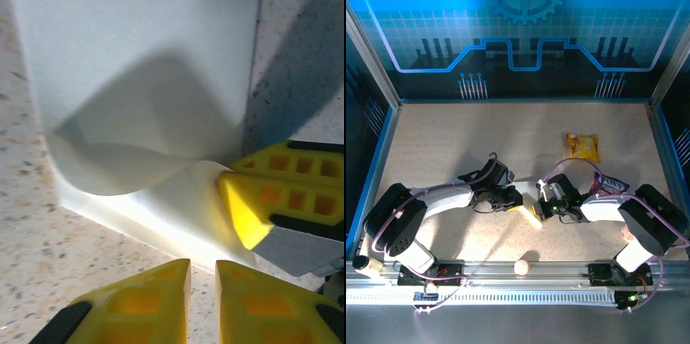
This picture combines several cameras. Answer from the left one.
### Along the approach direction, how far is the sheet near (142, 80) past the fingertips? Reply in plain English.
The sheet near (142, 80): 1.6 inches.

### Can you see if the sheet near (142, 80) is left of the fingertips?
Yep.

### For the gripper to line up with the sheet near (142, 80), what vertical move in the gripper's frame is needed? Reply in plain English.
Roughly 2.2 inches up.

